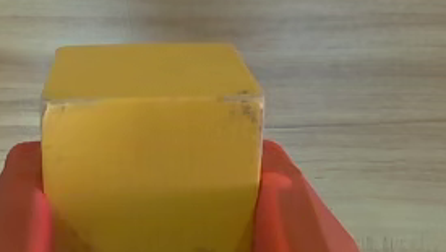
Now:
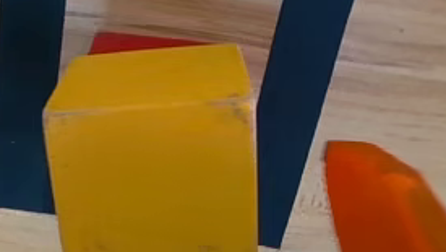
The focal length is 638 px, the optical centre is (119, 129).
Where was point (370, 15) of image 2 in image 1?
out of view
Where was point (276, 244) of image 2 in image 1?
out of view
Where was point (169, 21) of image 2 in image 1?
out of view
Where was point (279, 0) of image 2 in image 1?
out of view
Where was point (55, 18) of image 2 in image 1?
out of view
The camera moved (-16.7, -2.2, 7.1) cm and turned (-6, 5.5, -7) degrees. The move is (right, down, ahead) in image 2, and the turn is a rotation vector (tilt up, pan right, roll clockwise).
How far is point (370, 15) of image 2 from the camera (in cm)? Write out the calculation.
In image 1: out of view, so can't triangulate
Depth by eye ≈ 18.4 cm
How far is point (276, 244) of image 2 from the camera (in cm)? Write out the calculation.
In image 1: out of view, so can't triangulate
Depth by eye ≈ 21.5 cm
